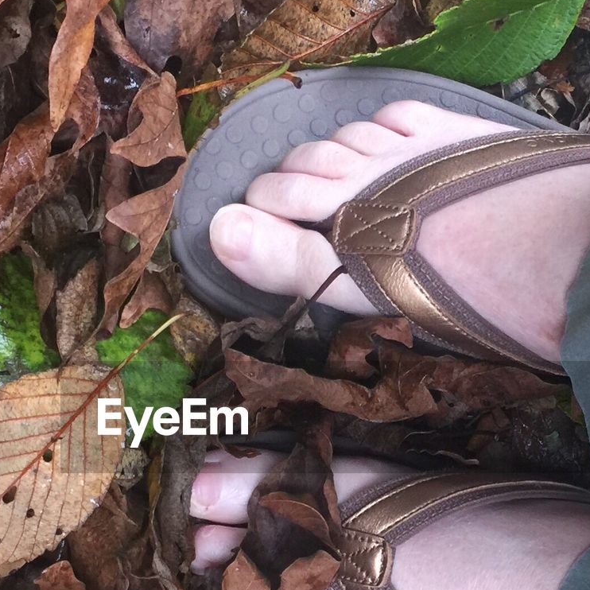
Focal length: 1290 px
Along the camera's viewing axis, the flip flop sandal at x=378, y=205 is 53.1 cm out.
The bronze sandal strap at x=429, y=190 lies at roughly 52.4 cm from the camera.
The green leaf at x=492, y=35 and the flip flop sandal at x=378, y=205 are 8.3 cm apart.
